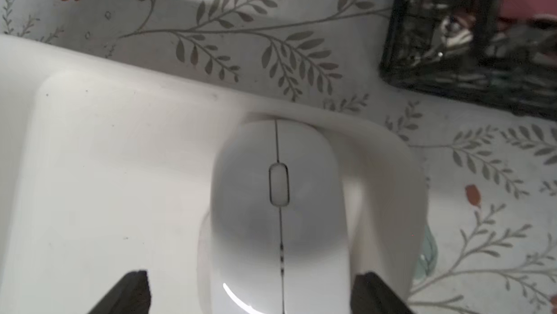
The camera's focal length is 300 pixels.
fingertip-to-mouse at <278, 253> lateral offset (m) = right: 0.007
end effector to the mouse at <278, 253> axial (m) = 0.019
